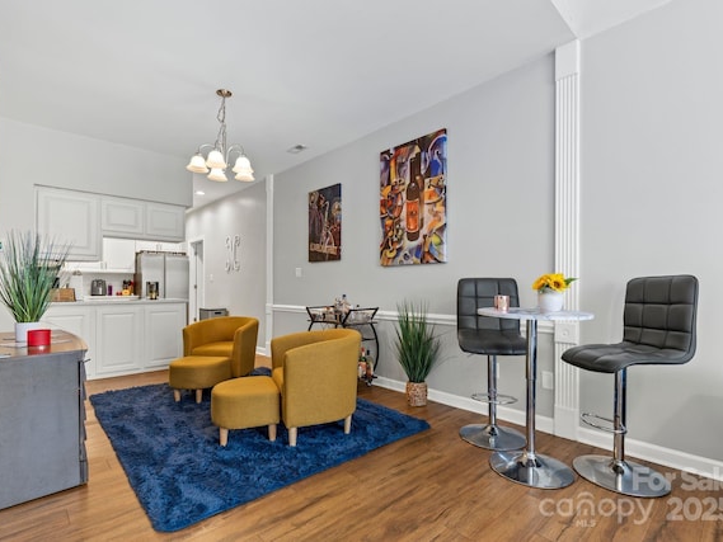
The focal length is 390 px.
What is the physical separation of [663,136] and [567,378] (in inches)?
65.3

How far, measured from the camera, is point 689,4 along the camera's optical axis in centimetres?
231

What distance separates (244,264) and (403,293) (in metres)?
3.43

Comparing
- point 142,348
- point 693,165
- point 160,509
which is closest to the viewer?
point 160,509

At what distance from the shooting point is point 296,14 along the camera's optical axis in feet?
8.02

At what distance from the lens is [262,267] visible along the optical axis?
19.6ft

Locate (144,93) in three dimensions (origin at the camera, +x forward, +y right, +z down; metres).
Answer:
(3.40, -1.90, -1.56)

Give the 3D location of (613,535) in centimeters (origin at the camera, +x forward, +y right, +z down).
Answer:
(171, 109, 114)

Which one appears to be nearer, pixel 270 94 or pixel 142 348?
pixel 270 94

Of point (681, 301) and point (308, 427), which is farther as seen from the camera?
point (308, 427)

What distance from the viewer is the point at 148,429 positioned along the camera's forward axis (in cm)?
284

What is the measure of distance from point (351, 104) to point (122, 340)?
12.3 ft

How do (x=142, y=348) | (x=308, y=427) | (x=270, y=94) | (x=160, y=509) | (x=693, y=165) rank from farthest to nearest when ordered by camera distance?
1. (x=142, y=348)
2. (x=270, y=94)
3. (x=308, y=427)
4. (x=693, y=165)
5. (x=160, y=509)

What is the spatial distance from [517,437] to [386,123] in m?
3.10

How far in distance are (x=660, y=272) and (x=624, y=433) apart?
0.99 metres

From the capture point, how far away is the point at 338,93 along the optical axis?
11.3 ft

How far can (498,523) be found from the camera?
5.87 ft

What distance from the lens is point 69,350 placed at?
205 cm

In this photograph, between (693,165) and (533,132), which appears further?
(533,132)

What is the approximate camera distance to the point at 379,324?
13.7 feet

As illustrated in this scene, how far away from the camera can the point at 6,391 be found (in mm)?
1902

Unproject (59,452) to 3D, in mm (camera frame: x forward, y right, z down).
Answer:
(2027, -1578, 947)

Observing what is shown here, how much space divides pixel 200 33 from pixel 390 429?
3.04 metres
